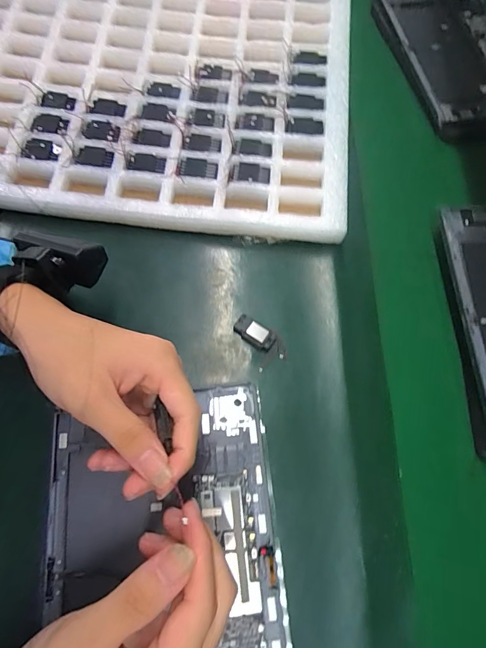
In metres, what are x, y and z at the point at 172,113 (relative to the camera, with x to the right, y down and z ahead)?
(-0.076, -0.228, 0.406)

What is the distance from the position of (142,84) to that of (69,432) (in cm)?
37.4

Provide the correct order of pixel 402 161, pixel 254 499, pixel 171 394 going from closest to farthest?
pixel 171 394 → pixel 254 499 → pixel 402 161

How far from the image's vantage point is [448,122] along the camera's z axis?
17.72 inches

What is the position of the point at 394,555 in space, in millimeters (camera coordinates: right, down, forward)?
(121, 184, 298)

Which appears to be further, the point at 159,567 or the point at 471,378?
the point at 471,378

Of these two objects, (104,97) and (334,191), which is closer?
(334,191)

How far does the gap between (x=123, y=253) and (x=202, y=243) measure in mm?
81

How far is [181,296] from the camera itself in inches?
14.38

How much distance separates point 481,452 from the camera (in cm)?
32.0

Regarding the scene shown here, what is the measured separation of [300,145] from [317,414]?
280 mm

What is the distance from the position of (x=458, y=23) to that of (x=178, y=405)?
64.7 cm

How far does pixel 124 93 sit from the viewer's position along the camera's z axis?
1.362ft

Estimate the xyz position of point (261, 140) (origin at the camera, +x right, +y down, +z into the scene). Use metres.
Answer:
(0.020, -0.197, 0.403)

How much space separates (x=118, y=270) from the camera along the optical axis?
372 mm

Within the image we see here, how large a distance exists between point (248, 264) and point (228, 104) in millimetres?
186

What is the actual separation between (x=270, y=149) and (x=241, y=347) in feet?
0.724

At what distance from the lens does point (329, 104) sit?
1.357 ft

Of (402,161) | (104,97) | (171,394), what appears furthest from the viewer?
(402,161)

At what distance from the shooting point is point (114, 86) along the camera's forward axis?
417 millimetres

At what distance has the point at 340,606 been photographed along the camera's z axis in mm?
289

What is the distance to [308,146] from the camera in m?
0.401

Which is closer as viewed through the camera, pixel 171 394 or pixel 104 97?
pixel 171 394
